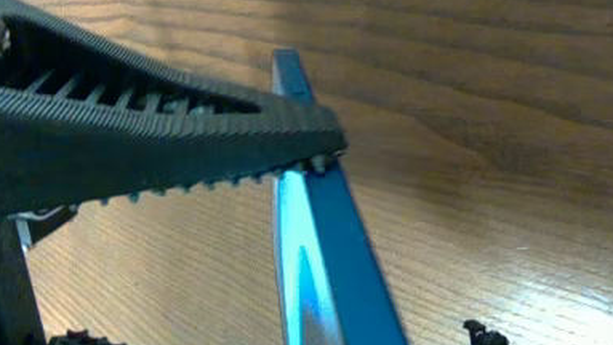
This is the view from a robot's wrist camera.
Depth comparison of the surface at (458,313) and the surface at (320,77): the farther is the surface at (320,77).
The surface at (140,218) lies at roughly 332mm from the camera.
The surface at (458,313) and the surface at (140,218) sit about 219mm from each other.
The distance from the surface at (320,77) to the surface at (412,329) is 115mm.
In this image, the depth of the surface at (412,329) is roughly 195mm.
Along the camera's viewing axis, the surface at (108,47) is 98mm out.
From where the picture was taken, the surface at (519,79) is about 172mm away.
